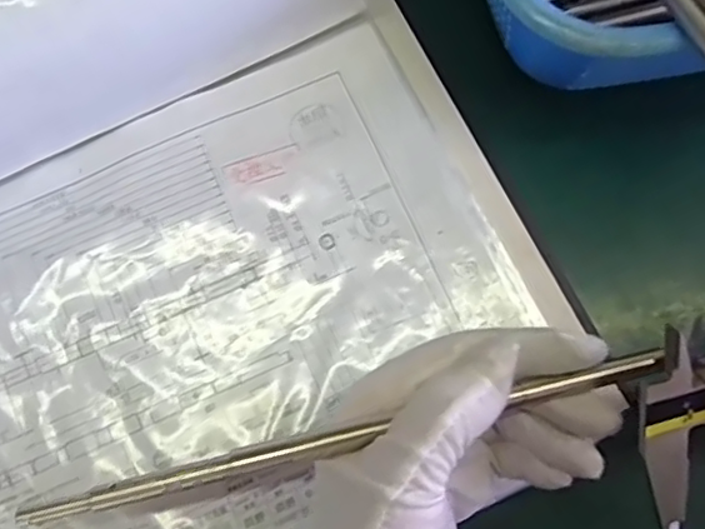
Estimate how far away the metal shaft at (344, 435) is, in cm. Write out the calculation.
Edges: (24, 521), (663, 353)
Actual size ~ 21.1 cm
Size in pixels = sqrt((663 - 24)**2 + (521 - 353)**2) = 661 px
Focal length ~ 700 px
Depth = focal length * actual size / size in pixels = 700 * 21.1 / 661 = 22.3 cm
